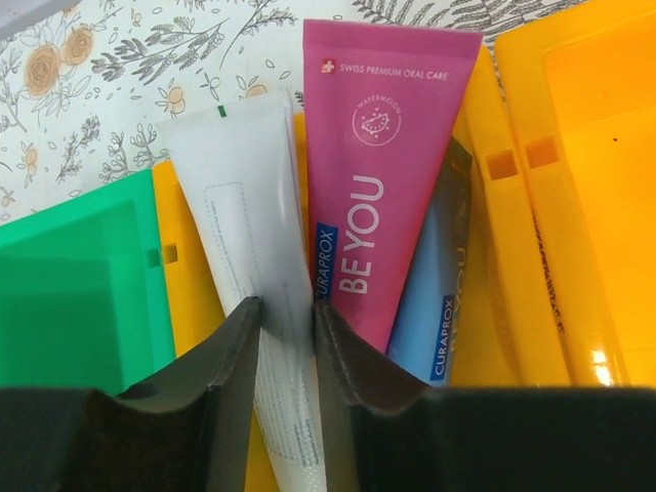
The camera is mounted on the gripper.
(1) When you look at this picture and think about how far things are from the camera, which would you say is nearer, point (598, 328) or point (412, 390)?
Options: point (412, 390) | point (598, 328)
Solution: point (412, 390)
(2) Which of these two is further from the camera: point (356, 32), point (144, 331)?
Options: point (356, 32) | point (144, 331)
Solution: point (144, 331)
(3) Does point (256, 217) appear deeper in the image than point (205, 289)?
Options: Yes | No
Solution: No
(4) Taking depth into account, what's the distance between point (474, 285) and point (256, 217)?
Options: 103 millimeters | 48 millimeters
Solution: 103 millimeters
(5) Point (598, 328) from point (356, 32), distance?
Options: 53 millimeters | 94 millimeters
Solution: 94 millimeters
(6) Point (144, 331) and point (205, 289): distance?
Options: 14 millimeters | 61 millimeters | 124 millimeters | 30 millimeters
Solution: 124 millimeters
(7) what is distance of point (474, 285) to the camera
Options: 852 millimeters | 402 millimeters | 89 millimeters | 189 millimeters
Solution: 189 millimeters
